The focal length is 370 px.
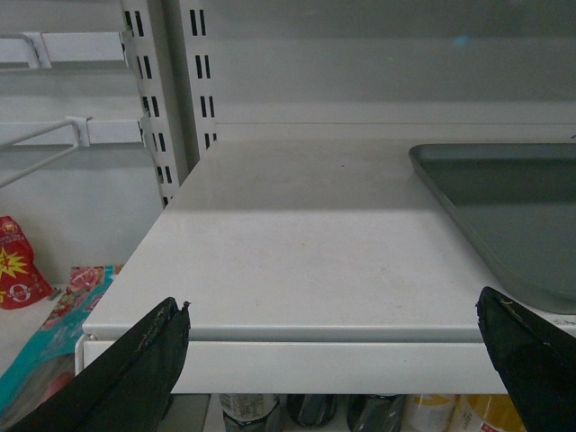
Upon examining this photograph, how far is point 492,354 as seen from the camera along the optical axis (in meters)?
0.093

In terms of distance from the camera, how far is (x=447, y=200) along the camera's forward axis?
0.295 meters

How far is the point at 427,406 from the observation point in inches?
16.26

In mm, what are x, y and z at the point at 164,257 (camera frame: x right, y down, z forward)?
(-94, 26, 265)

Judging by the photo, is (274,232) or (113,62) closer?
(274,232)

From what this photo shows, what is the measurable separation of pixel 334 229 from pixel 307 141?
9.37 inches

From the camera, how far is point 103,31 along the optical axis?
0.434 meters

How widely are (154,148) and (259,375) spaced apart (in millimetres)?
411

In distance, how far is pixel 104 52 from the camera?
1.414 feet

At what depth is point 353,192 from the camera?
358 millimetres

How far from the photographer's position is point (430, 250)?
263mm

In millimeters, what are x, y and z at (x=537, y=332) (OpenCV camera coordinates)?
(54, 24, 79)

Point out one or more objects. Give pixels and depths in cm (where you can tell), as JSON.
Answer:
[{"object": "shelf", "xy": [297, 234], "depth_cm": 28.8}, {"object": "silver tray", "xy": [513, 207]}]

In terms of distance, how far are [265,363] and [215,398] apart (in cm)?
33.3

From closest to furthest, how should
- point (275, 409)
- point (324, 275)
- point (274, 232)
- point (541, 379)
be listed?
point (541, 379)
point (324, 275)
point (274, 232)
point (275, 409)

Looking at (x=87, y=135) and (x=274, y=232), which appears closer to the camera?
(x=274, y=232)

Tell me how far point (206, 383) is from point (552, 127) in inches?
21.65

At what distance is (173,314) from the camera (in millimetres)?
93
